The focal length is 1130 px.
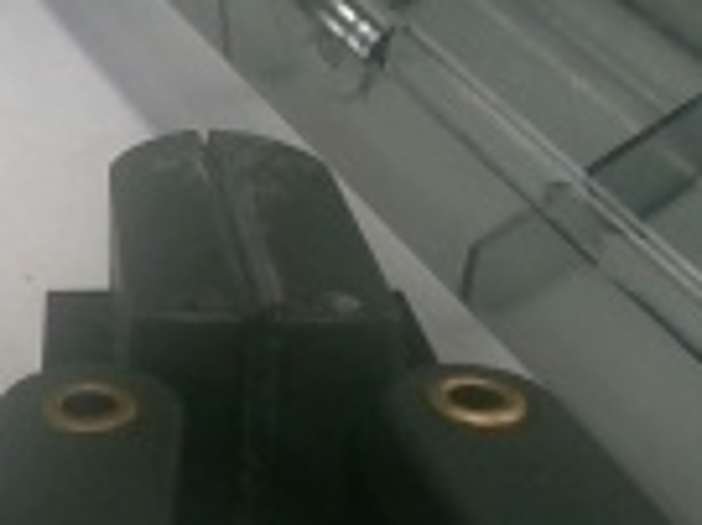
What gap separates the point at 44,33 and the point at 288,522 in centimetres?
15.0

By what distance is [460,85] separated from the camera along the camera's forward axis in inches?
5.38

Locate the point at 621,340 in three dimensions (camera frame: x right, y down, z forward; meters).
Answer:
(0.030, 0.009, 0.137)

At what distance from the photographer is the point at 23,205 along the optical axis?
185 mm

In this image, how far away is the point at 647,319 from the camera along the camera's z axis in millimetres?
129

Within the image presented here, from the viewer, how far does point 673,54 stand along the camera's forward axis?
19.9 cm

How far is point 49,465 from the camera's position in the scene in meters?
0.065

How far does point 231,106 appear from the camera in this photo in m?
0.199

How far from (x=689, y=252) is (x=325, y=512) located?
0.116 meters

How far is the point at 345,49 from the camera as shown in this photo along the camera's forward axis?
0.152 meters

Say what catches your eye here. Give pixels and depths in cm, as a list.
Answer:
- box latch [330, 12]: 15.0 cm

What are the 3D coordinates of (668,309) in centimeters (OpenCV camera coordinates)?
(3.2, 0.5, 12.6)

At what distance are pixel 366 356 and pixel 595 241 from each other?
0.057 meters

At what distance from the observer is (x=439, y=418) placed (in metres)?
0.073

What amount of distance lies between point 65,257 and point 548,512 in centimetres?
12.9
